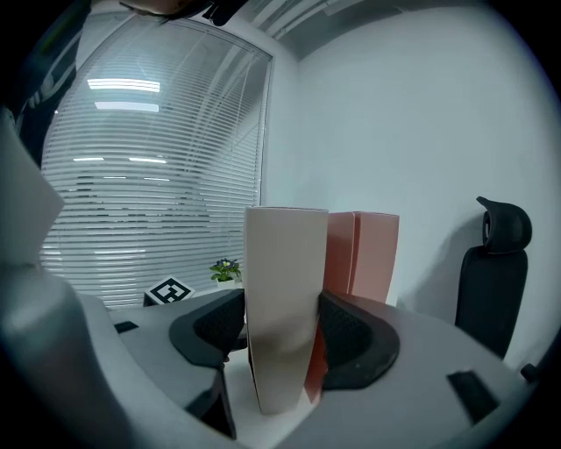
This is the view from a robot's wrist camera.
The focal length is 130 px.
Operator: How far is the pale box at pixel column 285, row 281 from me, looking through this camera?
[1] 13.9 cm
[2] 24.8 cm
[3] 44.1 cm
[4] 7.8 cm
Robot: 4
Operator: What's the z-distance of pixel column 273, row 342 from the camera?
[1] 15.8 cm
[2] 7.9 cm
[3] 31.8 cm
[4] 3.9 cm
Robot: 2
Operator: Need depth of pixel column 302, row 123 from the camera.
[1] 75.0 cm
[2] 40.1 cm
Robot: 1
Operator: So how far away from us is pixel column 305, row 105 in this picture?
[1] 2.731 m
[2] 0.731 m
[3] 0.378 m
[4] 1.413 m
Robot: 2
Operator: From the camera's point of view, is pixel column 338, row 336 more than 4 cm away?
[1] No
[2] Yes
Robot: 2
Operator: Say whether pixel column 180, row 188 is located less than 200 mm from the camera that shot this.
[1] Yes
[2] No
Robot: 2
